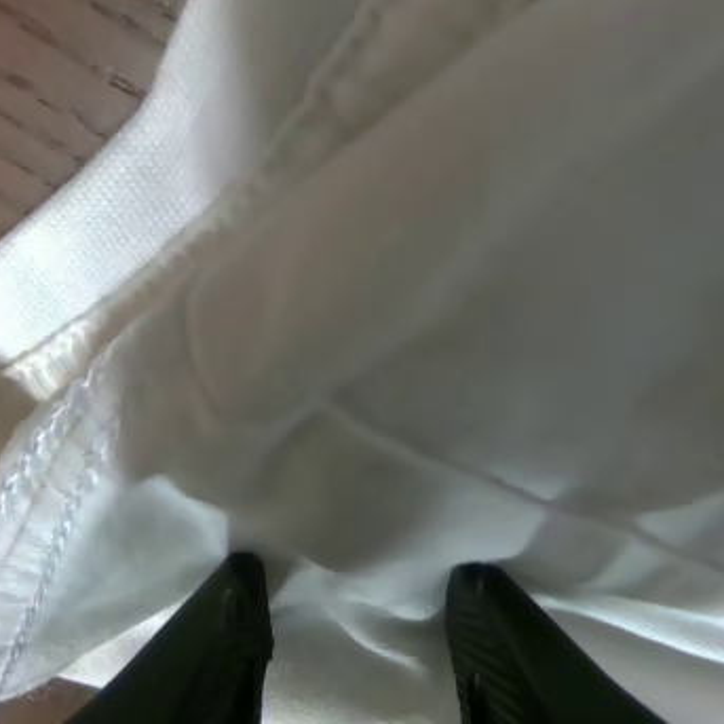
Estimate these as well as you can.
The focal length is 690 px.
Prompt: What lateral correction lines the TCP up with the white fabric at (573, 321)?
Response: It's 23 millimetres right.

